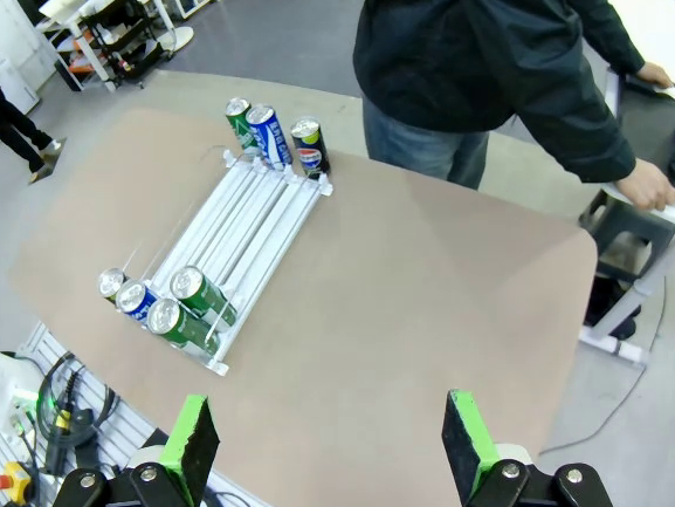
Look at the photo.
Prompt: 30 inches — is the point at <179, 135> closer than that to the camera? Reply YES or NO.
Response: NO

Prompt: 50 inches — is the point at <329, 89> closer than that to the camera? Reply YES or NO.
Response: NO

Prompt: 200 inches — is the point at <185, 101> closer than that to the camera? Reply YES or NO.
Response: YES

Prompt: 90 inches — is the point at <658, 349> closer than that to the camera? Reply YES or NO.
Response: YES

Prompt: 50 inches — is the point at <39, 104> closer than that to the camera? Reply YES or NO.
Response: NO

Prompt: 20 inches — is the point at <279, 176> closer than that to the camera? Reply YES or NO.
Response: NO

